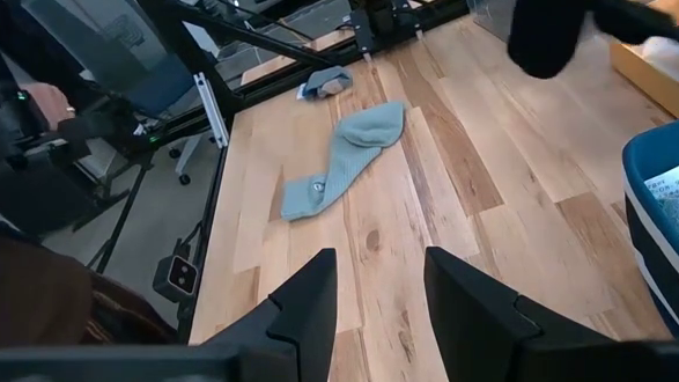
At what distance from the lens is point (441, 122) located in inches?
21.15

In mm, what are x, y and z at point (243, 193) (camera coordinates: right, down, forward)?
(-156, 5, 616)

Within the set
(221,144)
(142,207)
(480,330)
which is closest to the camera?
(480,330)

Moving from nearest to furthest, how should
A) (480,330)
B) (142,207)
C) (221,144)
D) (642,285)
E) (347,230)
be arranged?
(480,330) → (642,285) → (347,230) → (221,144) → (142,207)

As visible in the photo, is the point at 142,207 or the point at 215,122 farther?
the point at 142,207

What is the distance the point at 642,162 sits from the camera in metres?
0.246

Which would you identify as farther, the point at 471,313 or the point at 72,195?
the point at 72,195

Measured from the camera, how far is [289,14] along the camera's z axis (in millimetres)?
1113

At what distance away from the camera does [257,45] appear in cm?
72.3

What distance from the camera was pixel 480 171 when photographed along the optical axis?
0.449 meters

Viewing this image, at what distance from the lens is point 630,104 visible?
1.394 ft

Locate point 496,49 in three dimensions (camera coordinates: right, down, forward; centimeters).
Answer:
(25.4, -22.9, 59.8)

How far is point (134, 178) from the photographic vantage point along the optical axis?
2.759 meters

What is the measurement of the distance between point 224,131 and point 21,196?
8.384 ft

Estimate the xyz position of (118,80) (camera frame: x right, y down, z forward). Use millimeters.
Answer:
(-1310, -655, 2246)

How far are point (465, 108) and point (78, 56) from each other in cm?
228.8

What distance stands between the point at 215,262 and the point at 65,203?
8.856 ft

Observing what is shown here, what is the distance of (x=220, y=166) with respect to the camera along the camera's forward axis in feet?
2.324

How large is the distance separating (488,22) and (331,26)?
16.68 inches

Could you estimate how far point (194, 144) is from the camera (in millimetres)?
2694

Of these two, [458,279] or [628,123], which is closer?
[458,279]

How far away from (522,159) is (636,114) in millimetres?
133

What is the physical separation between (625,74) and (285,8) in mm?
905
